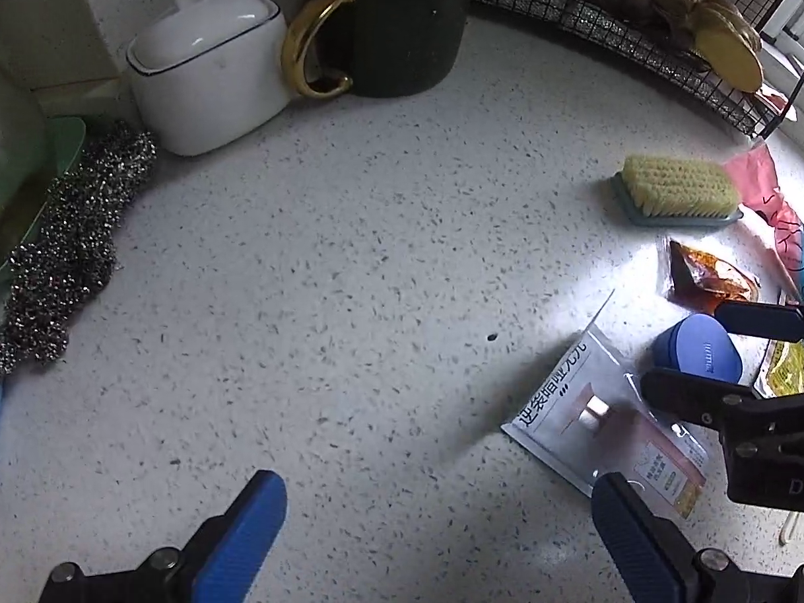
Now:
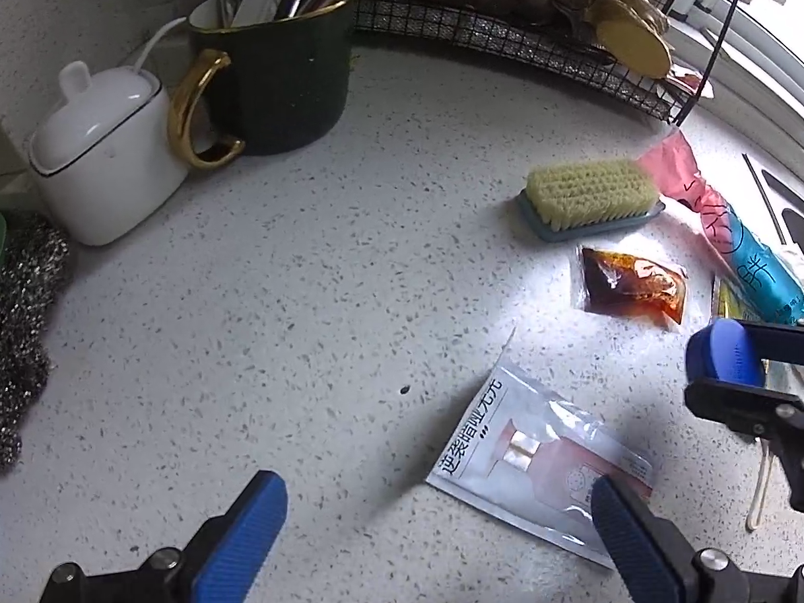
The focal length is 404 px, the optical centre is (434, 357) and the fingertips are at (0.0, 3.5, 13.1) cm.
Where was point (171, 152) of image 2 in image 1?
[280, 76]
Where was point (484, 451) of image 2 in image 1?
[561, 409]
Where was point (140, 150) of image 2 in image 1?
[251, 67]
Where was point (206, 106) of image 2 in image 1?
[316, 42]
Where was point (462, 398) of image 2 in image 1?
[546, 355]
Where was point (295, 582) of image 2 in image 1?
[348, 517]
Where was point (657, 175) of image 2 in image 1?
[741, 183]
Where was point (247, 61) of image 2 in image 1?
[368, 2]
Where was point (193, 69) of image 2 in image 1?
[310, 2]
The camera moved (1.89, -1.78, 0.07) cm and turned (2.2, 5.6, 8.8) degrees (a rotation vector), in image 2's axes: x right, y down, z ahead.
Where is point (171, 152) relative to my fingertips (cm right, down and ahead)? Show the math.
Match in image 1: (280, 76)
Lens distortion: too large to triangulate
Depth ≈ 15.0 cm
Right of the camera ≈ -13.1 cm
Down from the camera ≈ -10.2 cm
From the fingertips = (right, down, depth) - fingertips = (-13.1, -10.2, 15.0) - (0.0, 3.5, 13.1) = (-13.1, -13.7, 1.9) cm
Would the fingertips close on that exact spot? no
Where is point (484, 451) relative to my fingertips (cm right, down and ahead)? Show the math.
Match in image 1: (561, 409)
Lens distortion: too large to triangulate
Depth ≈ 16.2 cm
Right of the camera ≈ 2.1 cm
Down from the camera ≈ 3.9 cm
From the fingertips = (right, down, depth) - fingertips = (2.1, 3.9, 16.2) - (0.0, 3.5, 13.1) = (2.1, 0.4, 3.1) cm
Would the fingertips close on that exact spot? no
